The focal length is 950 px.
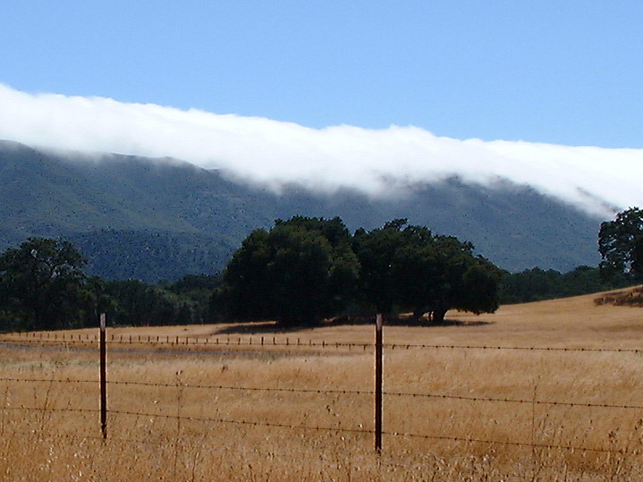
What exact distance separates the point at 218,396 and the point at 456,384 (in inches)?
203

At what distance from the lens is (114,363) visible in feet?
117

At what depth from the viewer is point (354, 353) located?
4433 centimetres

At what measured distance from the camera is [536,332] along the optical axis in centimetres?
6352

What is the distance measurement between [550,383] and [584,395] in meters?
2.53

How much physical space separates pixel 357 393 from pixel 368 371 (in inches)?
359

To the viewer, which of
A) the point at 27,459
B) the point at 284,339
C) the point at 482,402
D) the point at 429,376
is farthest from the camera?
the point at 284,339

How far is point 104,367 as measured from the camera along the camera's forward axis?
39.5 feet

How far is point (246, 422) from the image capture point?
13.6 metres

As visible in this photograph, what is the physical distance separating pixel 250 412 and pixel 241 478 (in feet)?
29.0

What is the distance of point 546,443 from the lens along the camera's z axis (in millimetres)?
10963

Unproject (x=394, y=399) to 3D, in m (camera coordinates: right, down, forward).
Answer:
(1.34, 2.92, 17.49)

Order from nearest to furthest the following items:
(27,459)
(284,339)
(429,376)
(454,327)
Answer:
(27,459)
(429,376)
(284,339)
(454,327)

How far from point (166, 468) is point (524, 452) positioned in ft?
15.8

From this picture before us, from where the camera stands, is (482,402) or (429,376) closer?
(482,402)

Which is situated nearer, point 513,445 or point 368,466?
point 368,466

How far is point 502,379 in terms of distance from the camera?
21292 mm

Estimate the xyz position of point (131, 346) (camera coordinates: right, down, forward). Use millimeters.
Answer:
(-10273, 5709, 50702)

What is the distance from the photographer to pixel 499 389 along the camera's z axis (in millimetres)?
19364

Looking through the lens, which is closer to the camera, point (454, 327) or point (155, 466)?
point (155, 466)

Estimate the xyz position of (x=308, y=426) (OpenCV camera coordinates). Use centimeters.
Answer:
(-19, 277, 1409)

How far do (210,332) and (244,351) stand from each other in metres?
28.3

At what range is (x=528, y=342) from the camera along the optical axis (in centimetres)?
5102
